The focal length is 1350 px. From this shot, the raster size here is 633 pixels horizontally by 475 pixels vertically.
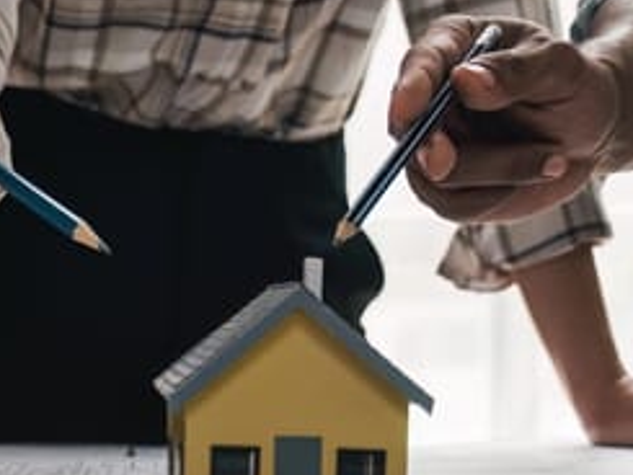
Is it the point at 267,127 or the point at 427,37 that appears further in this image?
the point at 267,127

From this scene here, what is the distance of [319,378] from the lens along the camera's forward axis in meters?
0.64

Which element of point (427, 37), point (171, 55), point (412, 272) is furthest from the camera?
point (412, 272)

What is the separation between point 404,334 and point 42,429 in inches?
67.4

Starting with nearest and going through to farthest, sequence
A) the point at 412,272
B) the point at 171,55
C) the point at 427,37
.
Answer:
the point at 427,37 → the point at 171,55 → the point at 412,272

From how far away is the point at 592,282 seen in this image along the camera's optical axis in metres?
1.20

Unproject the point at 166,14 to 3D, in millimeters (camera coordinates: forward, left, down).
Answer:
(1038, 116, -173)

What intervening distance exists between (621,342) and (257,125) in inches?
76.0

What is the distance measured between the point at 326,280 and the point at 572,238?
21 centimetres

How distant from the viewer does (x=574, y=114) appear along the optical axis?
0.90 metres

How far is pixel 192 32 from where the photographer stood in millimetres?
1040

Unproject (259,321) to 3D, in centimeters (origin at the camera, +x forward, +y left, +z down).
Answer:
(63, 3, 4)

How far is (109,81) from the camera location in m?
1.04

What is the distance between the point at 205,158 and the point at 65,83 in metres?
0.13

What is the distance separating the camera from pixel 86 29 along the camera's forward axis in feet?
3.34

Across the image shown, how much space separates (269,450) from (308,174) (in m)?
0.53

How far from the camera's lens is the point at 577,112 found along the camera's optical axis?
90 cm

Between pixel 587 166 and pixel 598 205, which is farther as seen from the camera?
pixel 598 205

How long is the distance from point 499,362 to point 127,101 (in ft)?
6.00

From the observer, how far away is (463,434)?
2.83m

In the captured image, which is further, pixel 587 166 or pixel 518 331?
pixel 518 331

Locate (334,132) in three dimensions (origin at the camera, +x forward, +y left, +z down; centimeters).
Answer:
(119, -2, -9)

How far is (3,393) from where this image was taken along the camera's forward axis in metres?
1.05
